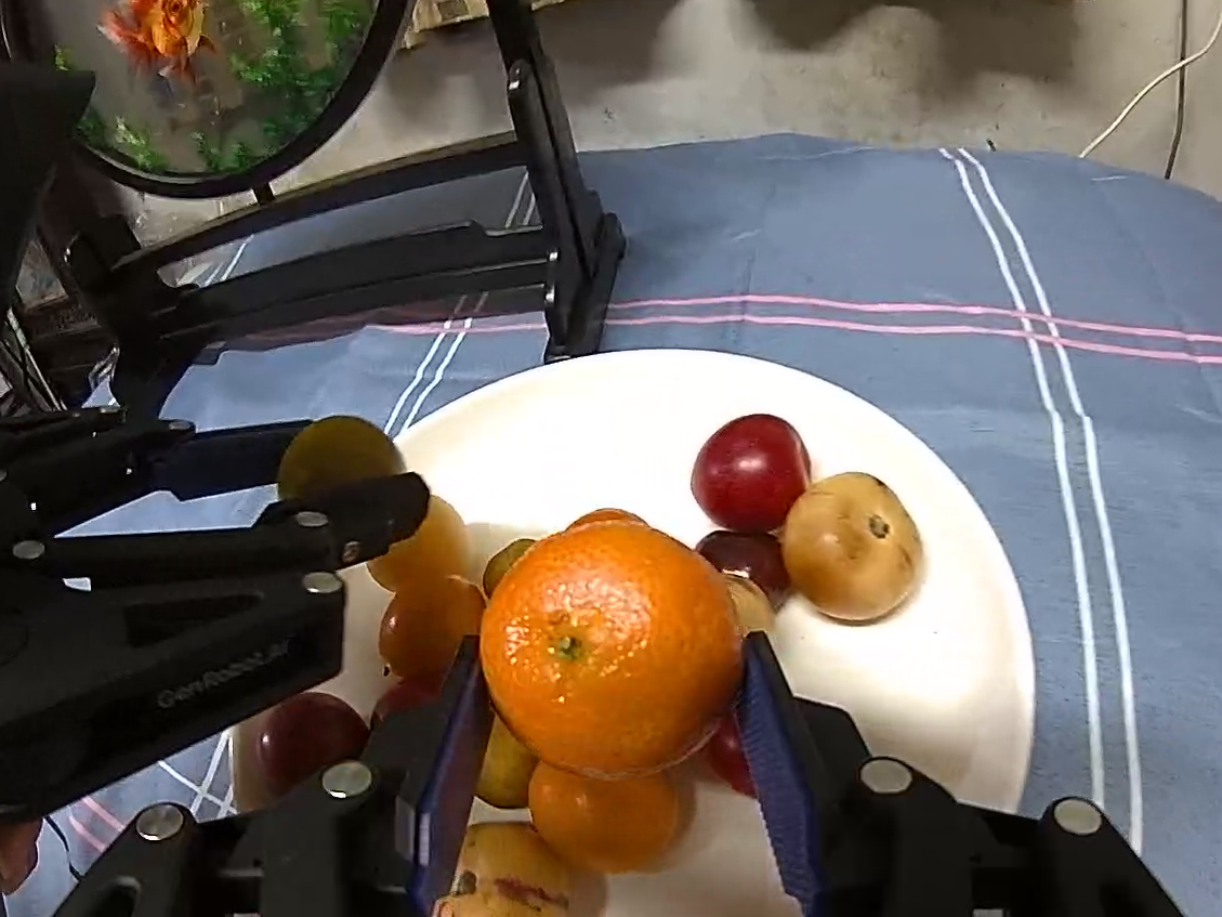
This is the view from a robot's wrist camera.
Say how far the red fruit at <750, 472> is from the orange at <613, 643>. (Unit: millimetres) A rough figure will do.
123 millimetres.
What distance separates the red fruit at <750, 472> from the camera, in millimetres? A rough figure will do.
210 millimetres.
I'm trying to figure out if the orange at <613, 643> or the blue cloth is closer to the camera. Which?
The orange.
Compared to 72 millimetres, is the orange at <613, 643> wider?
No.
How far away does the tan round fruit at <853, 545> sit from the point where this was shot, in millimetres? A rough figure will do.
185 millimetres.
